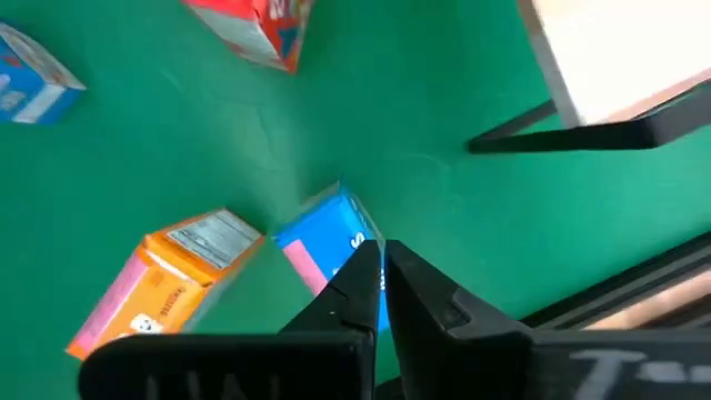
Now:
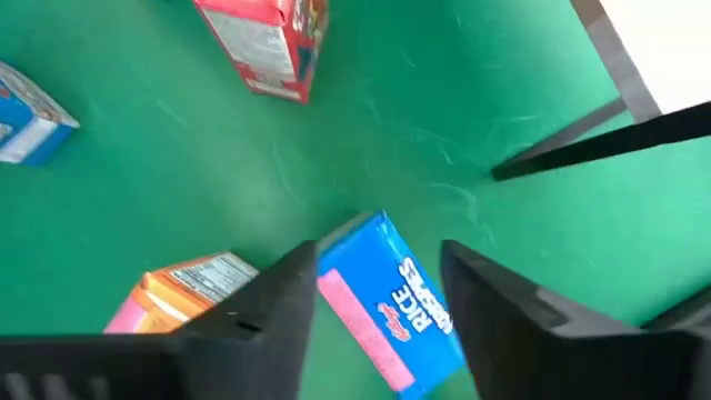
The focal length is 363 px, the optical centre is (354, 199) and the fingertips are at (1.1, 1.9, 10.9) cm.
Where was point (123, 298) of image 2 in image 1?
[129, 254]
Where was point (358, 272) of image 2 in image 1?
[318, 243]
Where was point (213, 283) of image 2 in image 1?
[206, 241]
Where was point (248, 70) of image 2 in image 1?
[237, 47]
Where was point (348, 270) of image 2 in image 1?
[310, 241]
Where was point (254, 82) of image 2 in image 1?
[244, 55]
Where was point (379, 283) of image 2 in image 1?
[334, 253]
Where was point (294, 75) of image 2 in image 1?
[278, 55]
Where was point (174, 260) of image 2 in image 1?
[174, 217]
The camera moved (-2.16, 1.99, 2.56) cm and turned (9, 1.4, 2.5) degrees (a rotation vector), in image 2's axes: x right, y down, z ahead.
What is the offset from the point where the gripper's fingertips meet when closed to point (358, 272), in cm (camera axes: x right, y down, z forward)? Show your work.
In image 1: (318, 243)
Lens distortion: small
Corrected for the turn = (318, 243) rotated by (-9, -1.4, -2.5) degrees = (311, 304)
Shift in x = 311 - 358 = -47 px
Pixels from centre = 311 - 354 = -43 px
Depth = (focal length * move right - pixels from centre * move ahead) / shift = (363 * (-2.16) - (-43) * 2.56) / (-47) = (-784.08 - (-110.08)) / (-47) = -674 / (-47) = 14.3 cm
Right of the camera = (x - centre x) * depth / focal length = (358 - 354) * 14.3 / 363 = 0.2 cm
Down from the camera = (y - centre y) * depth / focal length = (272 - 199) * 14.3 / 363 = 2.9 cm
Offset = (right, down, depth) - fingertips = (0.2, 2.9, 14.3) - (1.1, 1.9, 10.9) = (-0.9, 1.0, 3.4) cm
Would the fingertips close on that exact spot? no
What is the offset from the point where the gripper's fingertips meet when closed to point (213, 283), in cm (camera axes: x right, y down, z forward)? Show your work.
In image 1: (206, 241)
Lens distortion: small
Corrected for the turn = (206, 241) rotated by (-9, -1.4, -2.5) degrees = (194, 308)
Shift in y = 308 - 283 = 25 px
Pixels from centre = 308 - 199 = 109 px
Depth = (focal length * move down - pixels from centre * move ahead) / shift = (363 * 1.99 - 109 * 2.56) / 25 = (722.37 - 279.04) / 25 = 443.33 / 25 = 17.7 cm
Right of the camera = (x - centre x) * depth / focal length = (213 - 354) * 17.7 / 363 = -6.9 cm
Down from the camera = (y - centre y) * depth / focal length = (283 - 199) * 17.7 / 363 = 4.1 cm
Offset = (right, down, depth) - fingertips = (-6.9, 4.1, 17.7) - (1.1, 1.9, 10.9) = (-8.0, 2.2, 6.8) cm
Would the fingertips close on that exact spot? no
